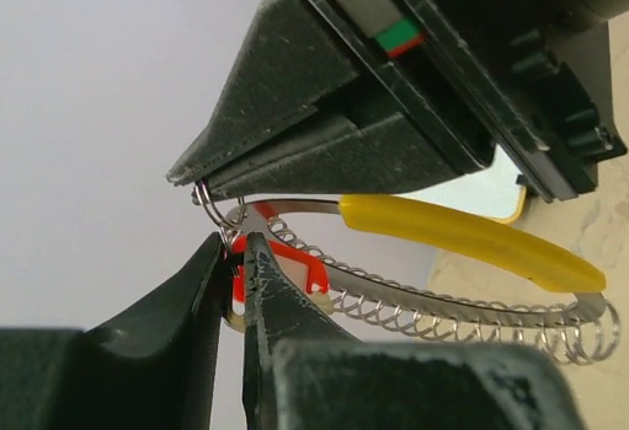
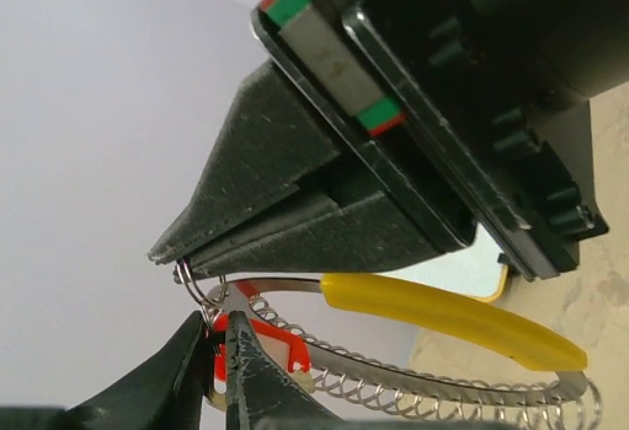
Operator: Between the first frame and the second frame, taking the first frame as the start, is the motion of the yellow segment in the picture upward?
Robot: no
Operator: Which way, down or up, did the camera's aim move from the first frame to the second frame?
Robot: up
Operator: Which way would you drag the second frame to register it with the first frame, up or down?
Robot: up
